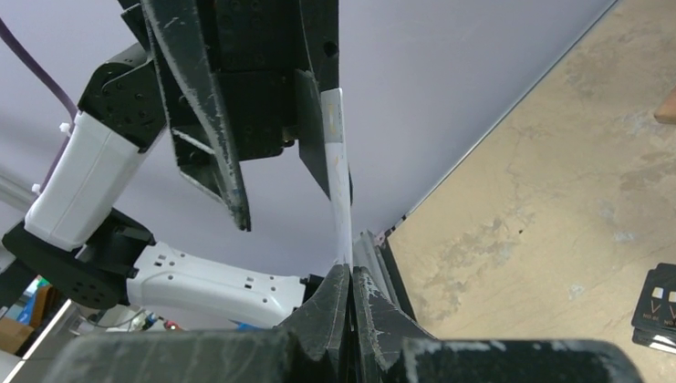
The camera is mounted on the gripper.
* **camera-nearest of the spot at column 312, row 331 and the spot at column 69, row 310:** The spot at column 312, row 331
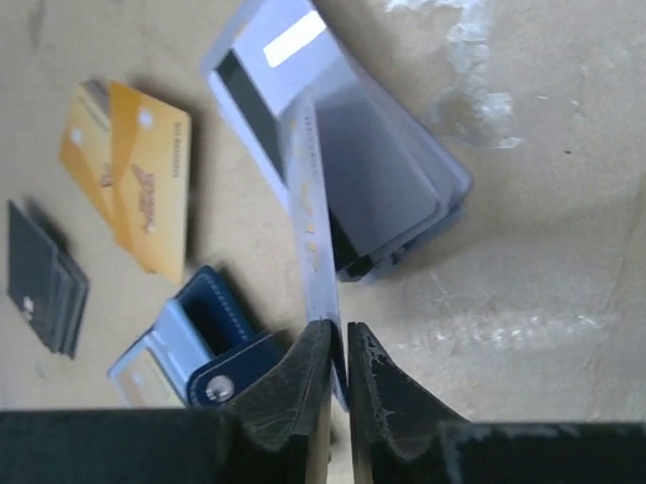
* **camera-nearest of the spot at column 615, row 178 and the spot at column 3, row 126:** The spot at column 615, row 178
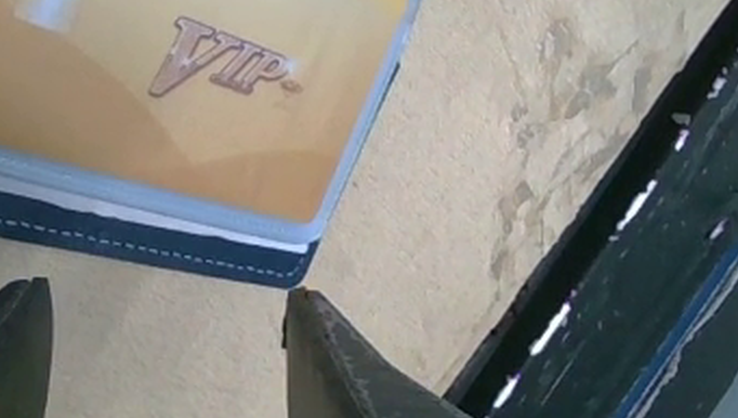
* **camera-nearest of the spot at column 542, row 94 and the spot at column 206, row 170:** The spot at column 206, row 170
